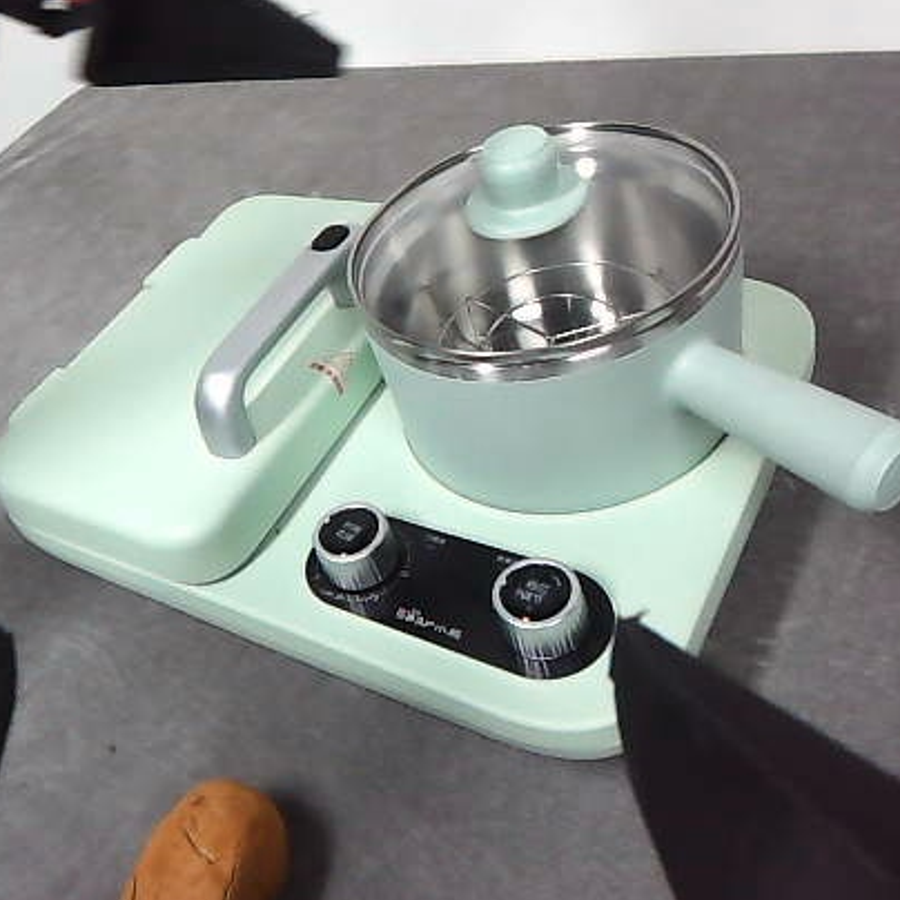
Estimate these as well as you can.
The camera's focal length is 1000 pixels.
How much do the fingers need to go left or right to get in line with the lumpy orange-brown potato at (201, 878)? Left 41 mm
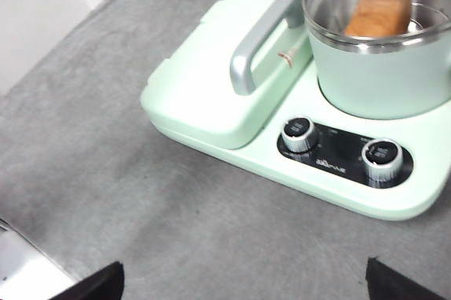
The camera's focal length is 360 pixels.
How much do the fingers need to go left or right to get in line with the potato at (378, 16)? Right 114 mm
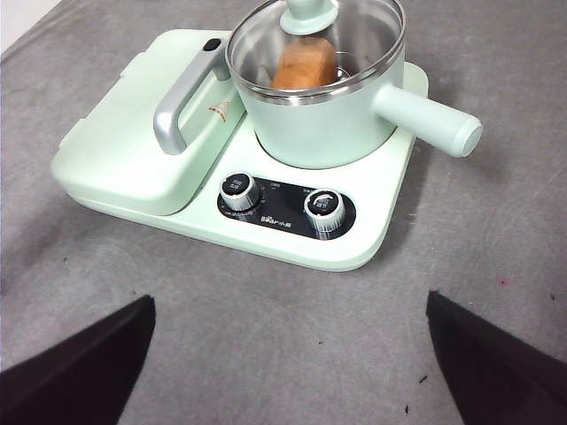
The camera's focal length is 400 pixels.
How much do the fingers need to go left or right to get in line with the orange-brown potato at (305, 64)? Right 12 mm
